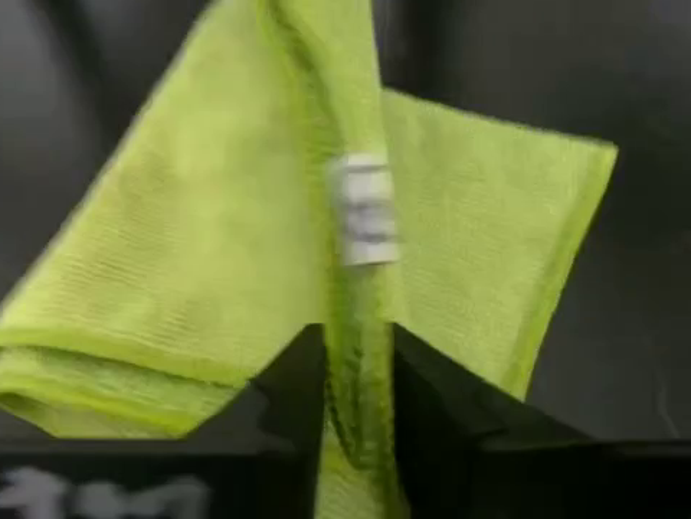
Q1. How far apart are the spot at pixel (x=311, y=165) and the spot at pixel (x=353, y=475) in real space, point to point?
A1. Straight line: 0.085 meters.

Q2. What is the distance between the camera and the spot at pixel (x=107, y=116)?
A2. Somewhere near 0.185 meters.

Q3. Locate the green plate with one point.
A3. The camera can't see the green plate from here.

